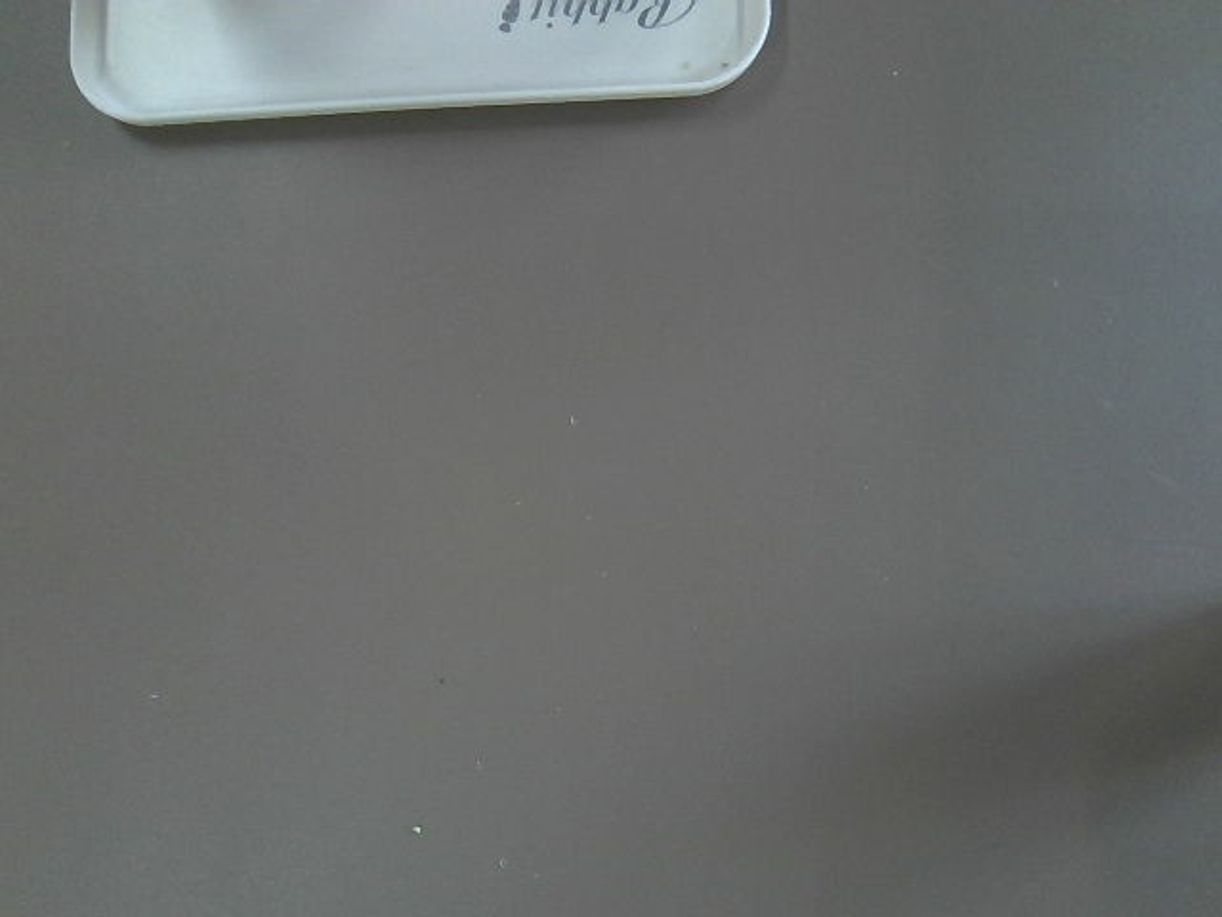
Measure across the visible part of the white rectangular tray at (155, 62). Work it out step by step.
Real span ≈ 30.2 cm
Edge pixels: (71, 62), (751, 62)
Span in the image = 751 − 71 = 680 px
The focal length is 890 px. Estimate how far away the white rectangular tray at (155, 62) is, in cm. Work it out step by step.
Depth = focal length × real span ÷ span in the image = 890 × 30.2 ÷ 680 = 39.5 cm
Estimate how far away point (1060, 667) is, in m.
0.36
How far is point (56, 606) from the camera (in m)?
0.38
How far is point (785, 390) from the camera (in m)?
0.37
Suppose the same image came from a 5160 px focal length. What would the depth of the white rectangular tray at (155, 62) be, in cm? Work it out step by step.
Depth = focal length × real span ÷ span in the image = 5160 × 30.2 ÷ 680 = 229.2 cm
